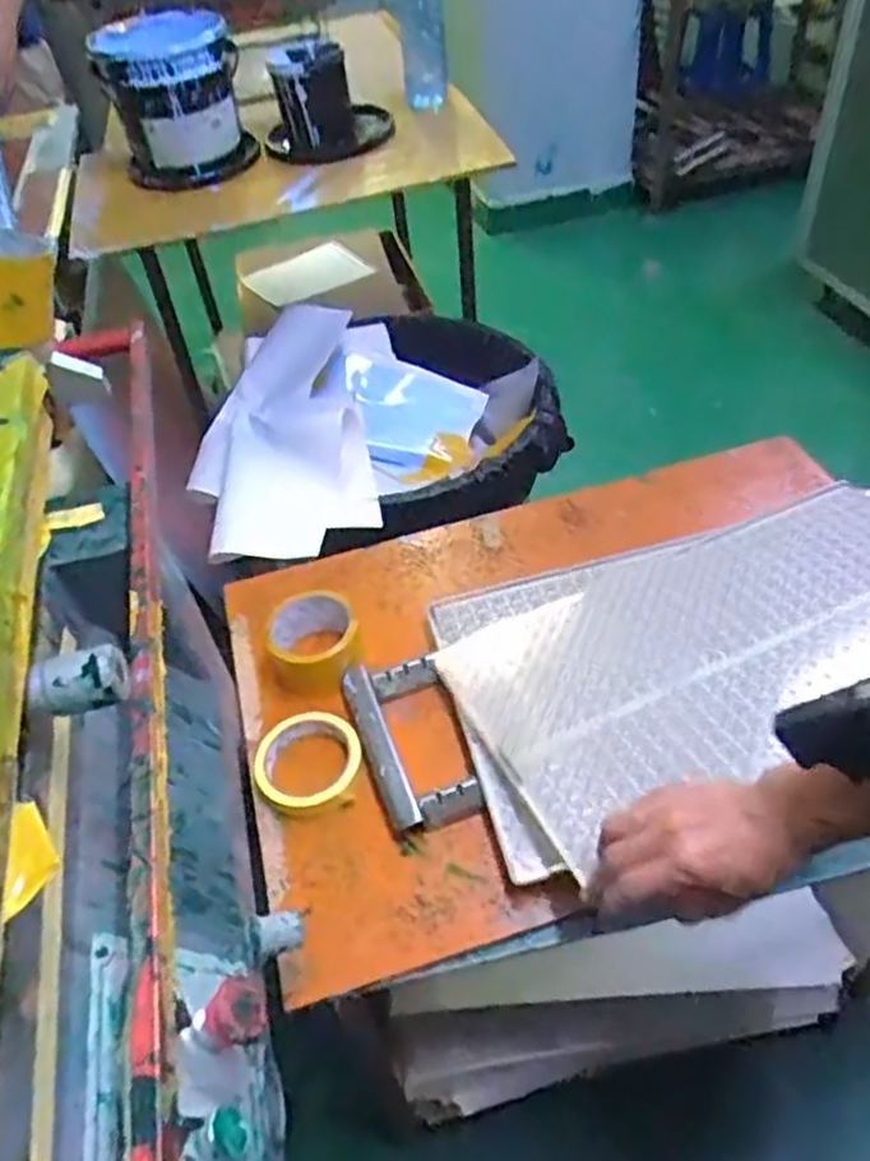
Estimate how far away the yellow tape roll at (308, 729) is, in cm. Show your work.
Opposite edges: (252, 762), (362, 762)
Actual size ≈ 10.0 cm
Size in the image = 362 - 252 = 110 px
Focal length ≈ 830 px
Distance from the camera = focal length × actual size / size in the image = 830 × 10.0 / 110 = 75.5 cm
